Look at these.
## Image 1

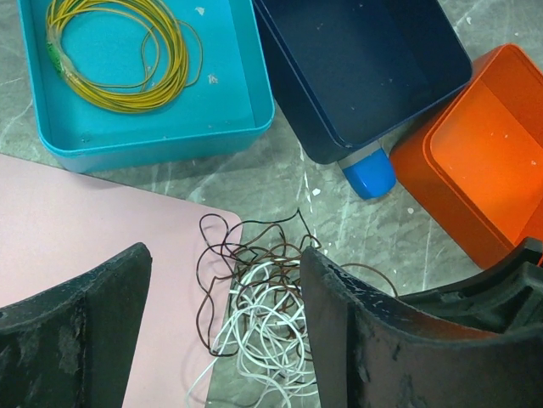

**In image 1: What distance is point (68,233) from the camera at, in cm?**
29.0 cm

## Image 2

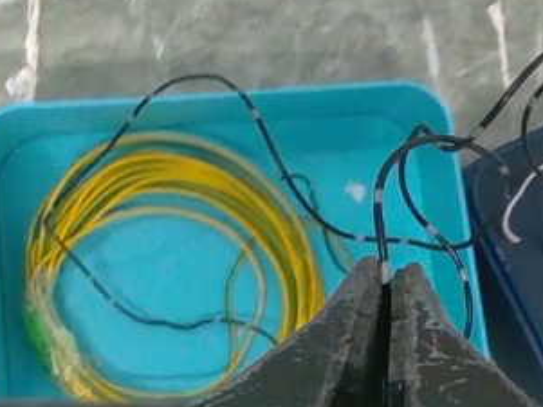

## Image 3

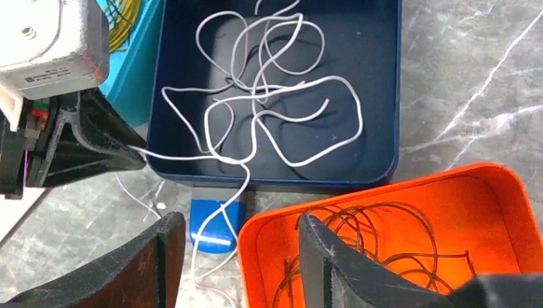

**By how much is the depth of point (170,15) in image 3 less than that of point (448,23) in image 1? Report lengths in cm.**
5.4 cm

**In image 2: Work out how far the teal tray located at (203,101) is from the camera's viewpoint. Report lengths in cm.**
31.7 cm

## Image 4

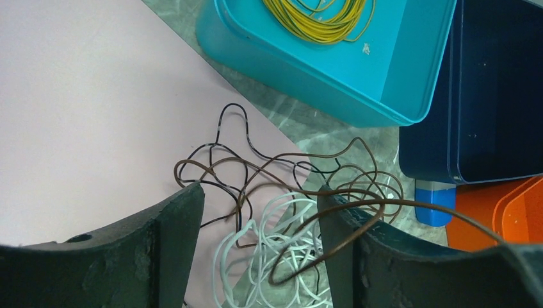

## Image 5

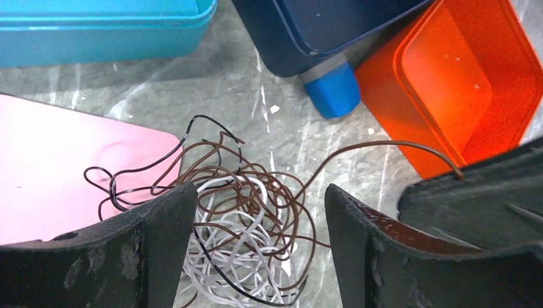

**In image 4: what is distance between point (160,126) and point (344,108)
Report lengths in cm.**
14.1 cm

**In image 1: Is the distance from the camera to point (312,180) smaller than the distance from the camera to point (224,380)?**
No

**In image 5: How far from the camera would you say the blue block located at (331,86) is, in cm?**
24.2 cm

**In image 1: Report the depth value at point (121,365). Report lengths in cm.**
10.8 cm

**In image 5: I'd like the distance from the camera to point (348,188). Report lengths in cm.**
27.7 cm

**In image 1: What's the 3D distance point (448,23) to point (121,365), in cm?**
42.6 cm

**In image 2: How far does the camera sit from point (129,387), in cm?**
33.9 cm

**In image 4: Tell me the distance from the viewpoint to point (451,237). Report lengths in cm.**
33.0 cm

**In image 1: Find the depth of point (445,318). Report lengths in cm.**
24.2 cm

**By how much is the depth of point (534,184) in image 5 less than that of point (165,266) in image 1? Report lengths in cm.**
22.2 cm

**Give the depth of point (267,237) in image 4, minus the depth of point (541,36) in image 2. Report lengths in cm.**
-16.7 cm

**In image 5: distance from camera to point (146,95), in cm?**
20.1 cm

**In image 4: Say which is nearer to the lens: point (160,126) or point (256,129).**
Point (160,126)

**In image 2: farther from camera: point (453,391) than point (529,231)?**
No

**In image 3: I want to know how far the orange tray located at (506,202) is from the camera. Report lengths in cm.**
27.8 cm

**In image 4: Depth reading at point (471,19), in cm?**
32.0 cm

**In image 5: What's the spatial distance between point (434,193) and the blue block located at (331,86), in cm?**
15.5 cm

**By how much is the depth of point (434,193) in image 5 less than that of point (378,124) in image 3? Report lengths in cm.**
21.9 cm

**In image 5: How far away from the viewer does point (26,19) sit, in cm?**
12.9 cm

